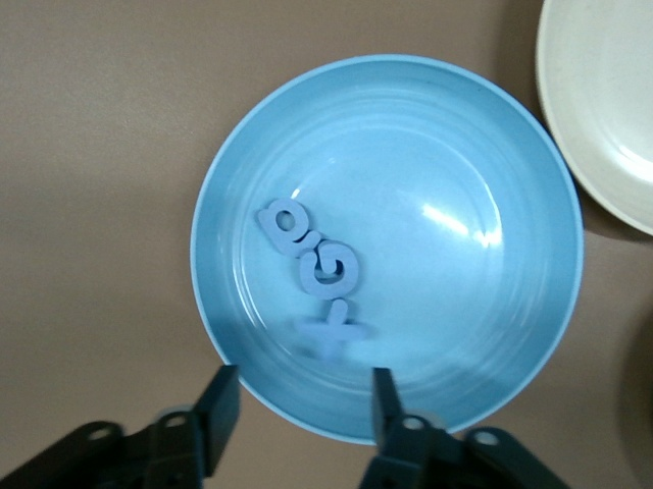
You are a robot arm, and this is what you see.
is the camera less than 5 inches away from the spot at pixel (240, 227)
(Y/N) N
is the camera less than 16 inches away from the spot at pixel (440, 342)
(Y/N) Y
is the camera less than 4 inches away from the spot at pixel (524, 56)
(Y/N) N
